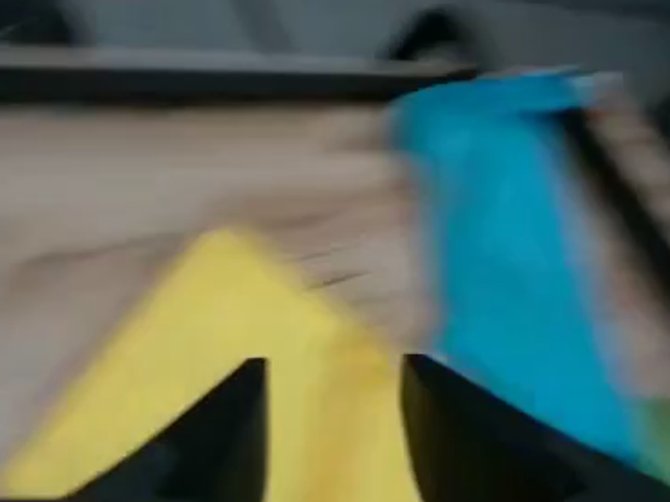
Input: Need depth of pixel (630, 174) from the camera.
Output: About 65.6 centimeters
Input: Need depth of pixel (216, 92) from the camera.
Output: About 41.3 centimeters
Input: Need depth of pixel (252, 13) from the camera.
Output: About 185.8 centimeters
Input: Need depth of pixel (125, 119) from the camera.
Output: About 37.0 centimeters
Input: Need depth of pixel (371, 229) from the camera.
Output: About 43.9 centimeters
Input: Need depth of pixel (537, 329) from the camera.
Output: About 47.3 centimeters
Input: Estimate how far from the lens pixel (199, 86) is.
Output: About 40.2 centimeters
Input: Pixel (252, 13) and pixel (371, 229): distance?
Output: About 161.8 centimeters
